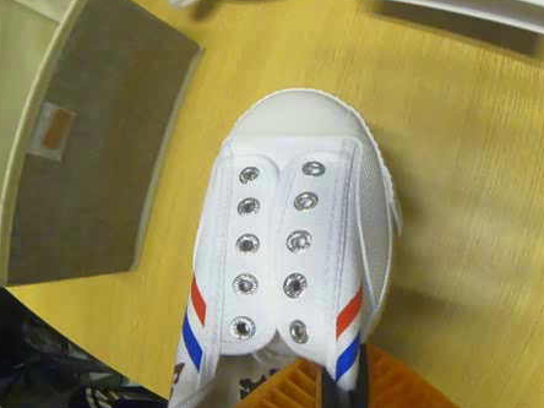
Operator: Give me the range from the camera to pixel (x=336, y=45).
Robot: About 33.4cm
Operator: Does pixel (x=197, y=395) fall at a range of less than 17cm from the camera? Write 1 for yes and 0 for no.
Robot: 1
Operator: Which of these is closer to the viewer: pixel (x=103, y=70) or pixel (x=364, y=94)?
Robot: Pixel (x=103, y=70)
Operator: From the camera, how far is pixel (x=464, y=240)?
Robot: About 28.2cm
